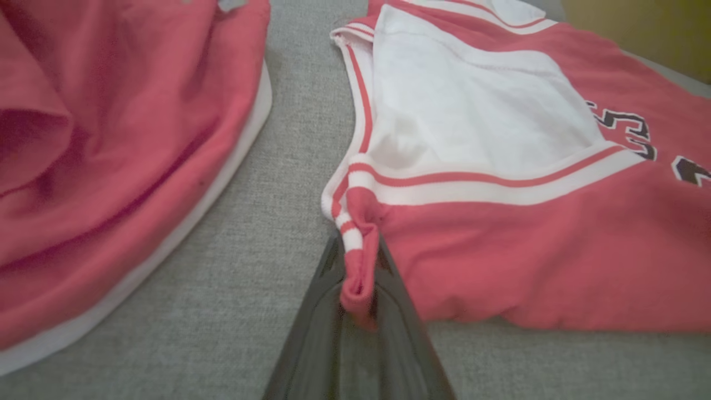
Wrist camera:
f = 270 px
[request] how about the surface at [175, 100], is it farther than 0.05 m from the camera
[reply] Yep.
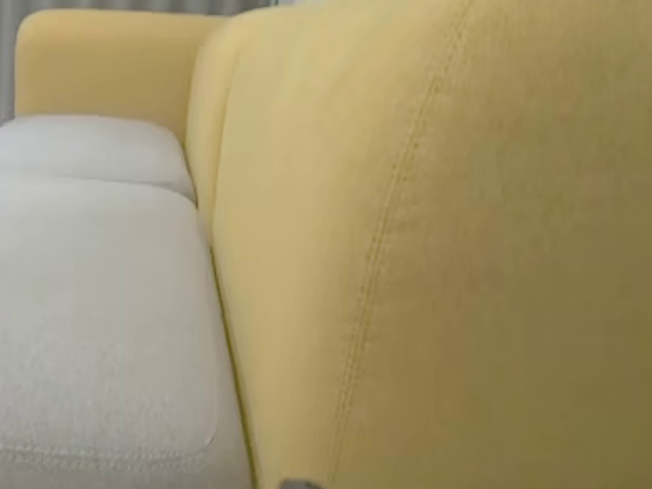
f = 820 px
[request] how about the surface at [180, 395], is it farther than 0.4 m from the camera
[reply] Yep.
